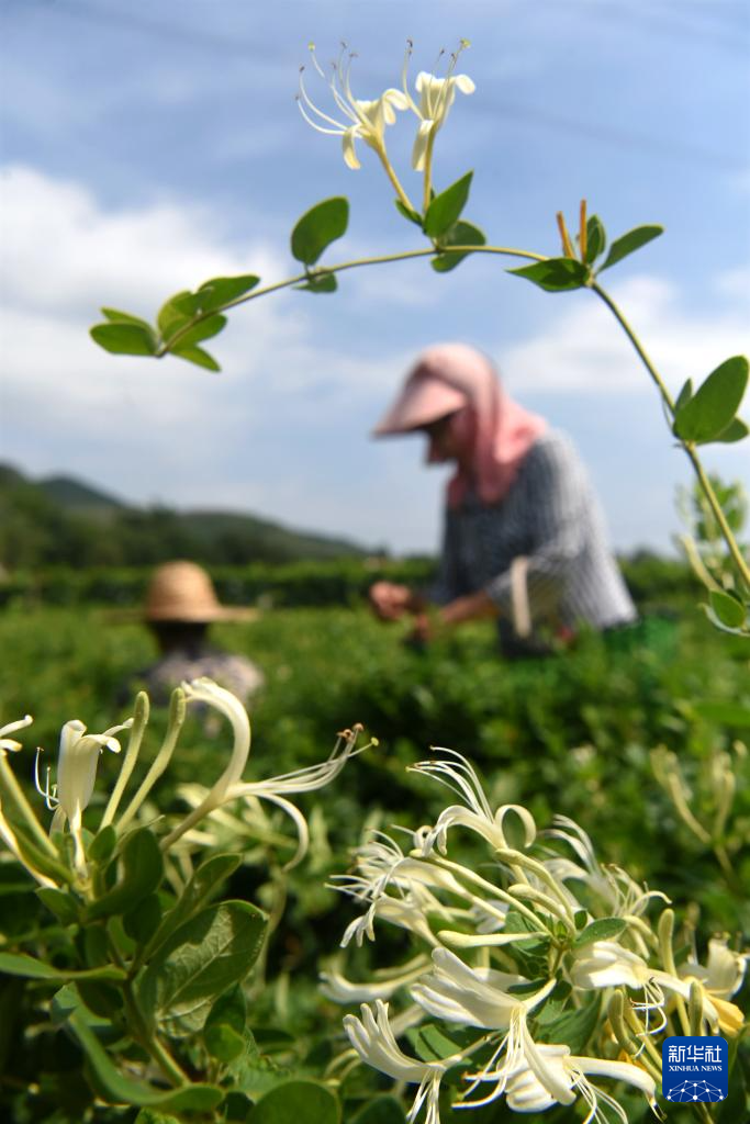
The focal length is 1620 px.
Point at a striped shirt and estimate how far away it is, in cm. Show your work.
Pixel: (546, 543)
Edge pixels: (465, 496), (634, 610)
Size in the image = √((634 − 465)² + (610 − 496)²) = 204 px
True size ≈ 51.4 cm
Depth = focal length × true size ÷ size in the image = 1620 × 51.4 ÷ 204 = 408.2 cm
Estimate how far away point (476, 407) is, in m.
4.315
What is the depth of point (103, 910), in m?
1.396
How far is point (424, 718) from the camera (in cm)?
341.5
